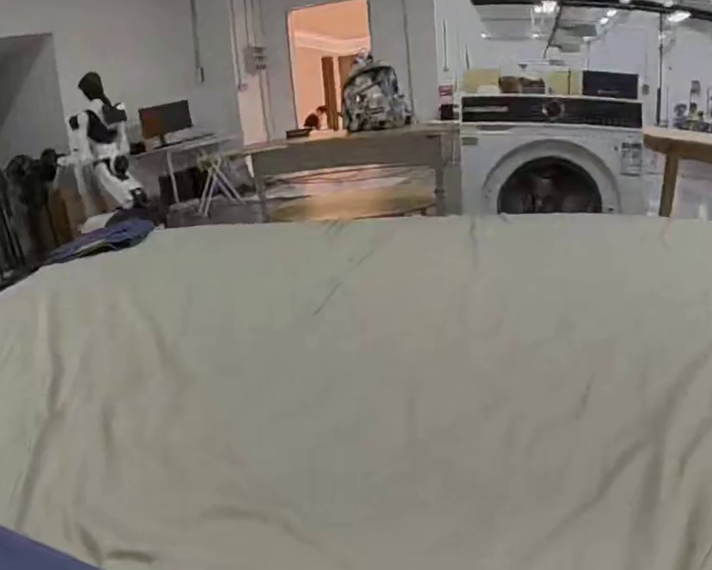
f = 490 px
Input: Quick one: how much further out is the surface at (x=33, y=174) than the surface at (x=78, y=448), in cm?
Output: About 374 centimeters.
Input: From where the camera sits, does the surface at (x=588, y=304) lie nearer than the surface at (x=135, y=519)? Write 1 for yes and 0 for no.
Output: 0
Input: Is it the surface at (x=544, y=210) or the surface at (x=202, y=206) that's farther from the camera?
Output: The surface at (x=202, y=206).
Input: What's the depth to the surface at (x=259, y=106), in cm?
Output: About 654 centimeters.
